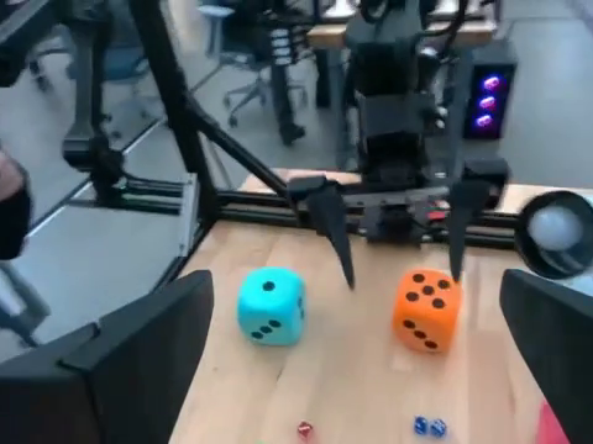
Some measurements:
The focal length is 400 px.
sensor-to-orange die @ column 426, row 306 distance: 0.5m
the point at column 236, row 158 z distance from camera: 0.7m
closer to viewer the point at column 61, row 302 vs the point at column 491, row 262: The point at column 491, row 262
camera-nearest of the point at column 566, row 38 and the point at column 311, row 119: The point at column 311, row 119
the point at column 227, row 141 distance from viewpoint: 0.7m
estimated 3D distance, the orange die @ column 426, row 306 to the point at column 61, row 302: 1.8m
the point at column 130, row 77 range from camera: 2.9m
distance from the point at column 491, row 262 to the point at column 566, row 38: 4.0m
